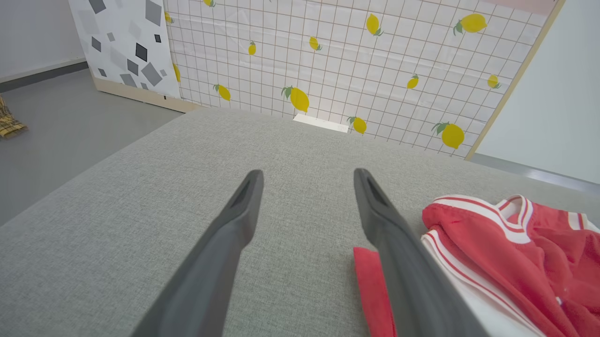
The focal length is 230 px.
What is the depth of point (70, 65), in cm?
134.4
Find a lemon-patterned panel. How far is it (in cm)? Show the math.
Location: (328, 56)
Edges: (171, 17), (508, 86)
Span in pixels = √((508 - 171)² + (86 - 17)²) = 344 px
Real span ≈ 120.3 cm
Depth = focal length · real span / span in pixels = 230 · 120.3 / 344 = 80.4 cm
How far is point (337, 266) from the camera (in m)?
0.191
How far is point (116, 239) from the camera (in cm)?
19.3
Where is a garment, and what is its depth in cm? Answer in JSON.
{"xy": [491, 234], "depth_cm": 16.3}
